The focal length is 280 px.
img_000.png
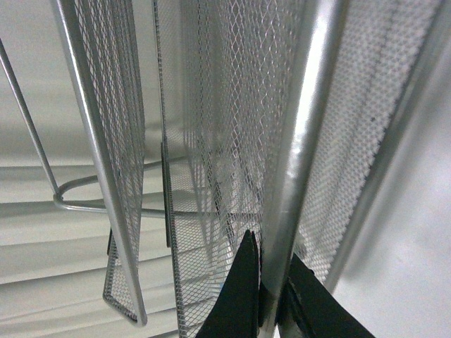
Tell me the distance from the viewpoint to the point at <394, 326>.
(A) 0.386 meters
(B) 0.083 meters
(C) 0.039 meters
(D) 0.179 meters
(D) 0.179 meters
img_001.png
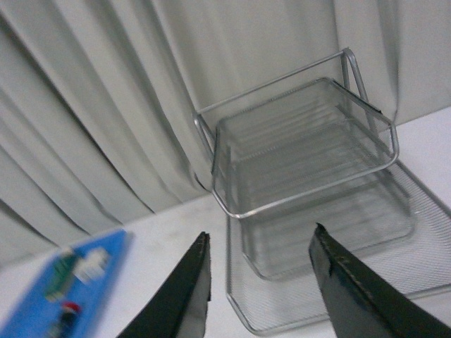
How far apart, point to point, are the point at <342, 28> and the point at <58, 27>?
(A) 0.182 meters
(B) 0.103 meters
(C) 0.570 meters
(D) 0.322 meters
(C) 0.570 meters
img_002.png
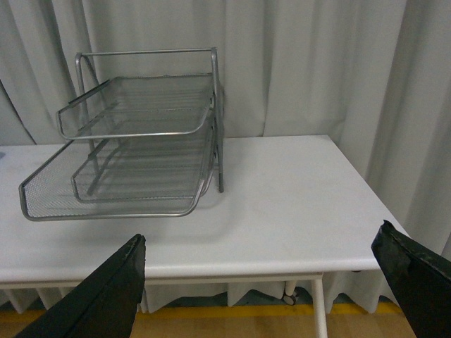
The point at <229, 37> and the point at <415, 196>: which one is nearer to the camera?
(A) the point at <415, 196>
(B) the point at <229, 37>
(B) the point at <229, 37>
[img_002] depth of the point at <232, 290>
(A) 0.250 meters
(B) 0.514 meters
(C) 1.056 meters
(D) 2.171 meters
(C) 1.056 meters
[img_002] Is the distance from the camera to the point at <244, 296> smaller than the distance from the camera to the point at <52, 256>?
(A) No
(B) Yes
(A) No
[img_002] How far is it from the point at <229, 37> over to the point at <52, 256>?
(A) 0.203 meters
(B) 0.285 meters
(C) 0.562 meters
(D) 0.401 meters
(C) 0.562 meters
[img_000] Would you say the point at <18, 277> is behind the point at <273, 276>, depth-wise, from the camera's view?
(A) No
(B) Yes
(B) Yes
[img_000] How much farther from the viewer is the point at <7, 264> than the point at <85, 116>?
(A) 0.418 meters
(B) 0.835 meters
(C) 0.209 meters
(A) 0.418 meters
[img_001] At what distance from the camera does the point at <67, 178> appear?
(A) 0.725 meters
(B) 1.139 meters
(A) 0.725 meters
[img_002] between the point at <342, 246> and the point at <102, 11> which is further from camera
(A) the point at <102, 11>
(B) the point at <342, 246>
(A) the point at <102, 11>
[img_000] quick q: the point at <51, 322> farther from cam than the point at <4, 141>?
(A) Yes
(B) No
(A) Yes
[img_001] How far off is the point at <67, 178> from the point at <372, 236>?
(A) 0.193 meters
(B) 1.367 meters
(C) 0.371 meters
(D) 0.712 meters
(D) 0.712 meters
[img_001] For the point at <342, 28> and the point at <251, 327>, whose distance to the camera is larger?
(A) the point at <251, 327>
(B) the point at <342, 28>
(B) the point at <342, 28>
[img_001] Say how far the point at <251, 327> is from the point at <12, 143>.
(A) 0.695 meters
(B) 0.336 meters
(A) 0.695 meters
